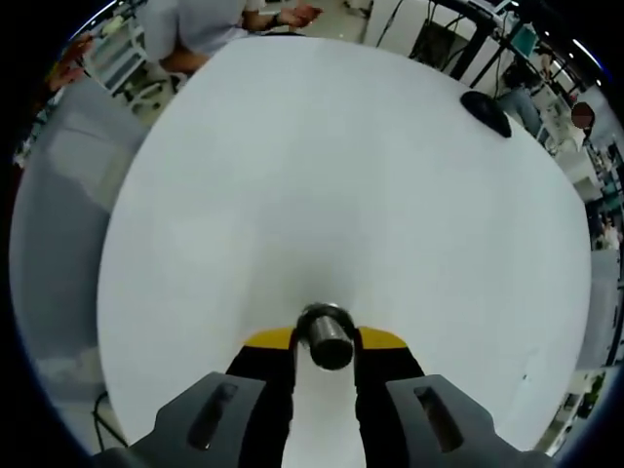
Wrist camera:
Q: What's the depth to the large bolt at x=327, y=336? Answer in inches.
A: Around 3.3 inches.
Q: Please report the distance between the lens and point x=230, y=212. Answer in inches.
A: Close to 6.1 inches.
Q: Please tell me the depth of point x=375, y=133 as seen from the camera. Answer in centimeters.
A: 17.8 centimeters or so.
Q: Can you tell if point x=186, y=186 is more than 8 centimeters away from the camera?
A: yep
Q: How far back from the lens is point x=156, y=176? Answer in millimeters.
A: 161 millimeters from the camera.
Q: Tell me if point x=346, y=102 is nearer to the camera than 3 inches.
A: nope
